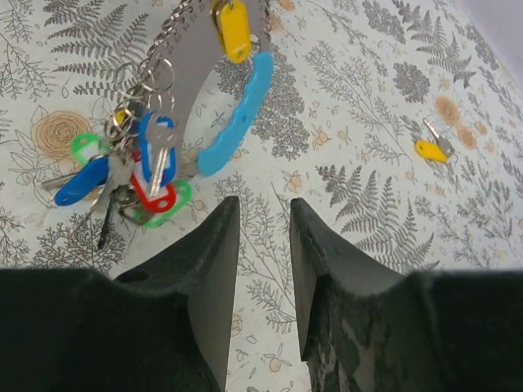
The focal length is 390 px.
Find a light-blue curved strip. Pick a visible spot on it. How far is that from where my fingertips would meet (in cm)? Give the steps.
Where the fingertips would meet: pixel (264, 207), depth ≈ 14.9 cm
Light-blue curved strip: pixel (213, 159), depth ≈ 30.7 cm
Ahead = object depth - fingertip depth = 30.7 - 14.9 = 15.8 cm
Right of the fingertips ≈ -4.1 cm
Down from the fingertips ≈ -1.9 cm
Distance = √(ahead² + right² + down²) = √(15.8² + (-4.1)² + (-1.9)²) = 16.4 cm
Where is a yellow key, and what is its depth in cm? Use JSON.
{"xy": [427, 150], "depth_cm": 42.8}
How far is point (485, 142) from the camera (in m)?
0.48
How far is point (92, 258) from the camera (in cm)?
26.0
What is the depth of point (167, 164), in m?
0.25
